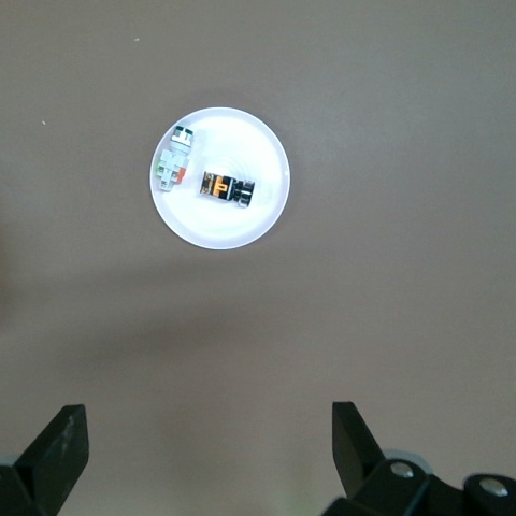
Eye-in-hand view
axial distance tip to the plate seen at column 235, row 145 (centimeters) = 41.0
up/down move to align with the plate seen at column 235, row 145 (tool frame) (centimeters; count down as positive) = -16.5
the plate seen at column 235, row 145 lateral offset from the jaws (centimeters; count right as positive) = +1.4
